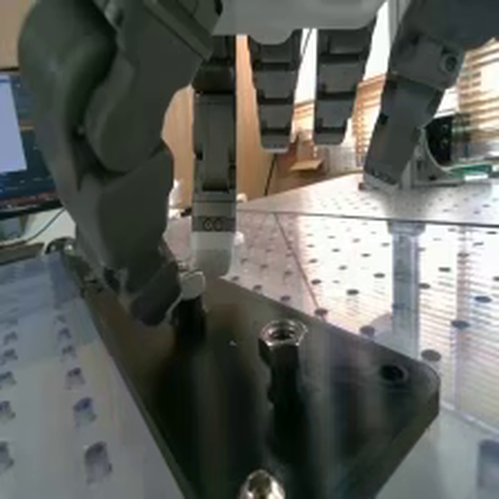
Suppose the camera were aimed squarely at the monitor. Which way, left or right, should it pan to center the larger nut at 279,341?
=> Right
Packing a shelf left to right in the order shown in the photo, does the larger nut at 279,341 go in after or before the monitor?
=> After
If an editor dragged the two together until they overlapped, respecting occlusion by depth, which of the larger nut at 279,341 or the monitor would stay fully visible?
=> The larger nut
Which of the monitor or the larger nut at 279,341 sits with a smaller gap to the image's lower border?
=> The larger nut
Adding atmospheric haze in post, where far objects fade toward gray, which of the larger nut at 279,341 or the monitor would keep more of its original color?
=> The larger nut
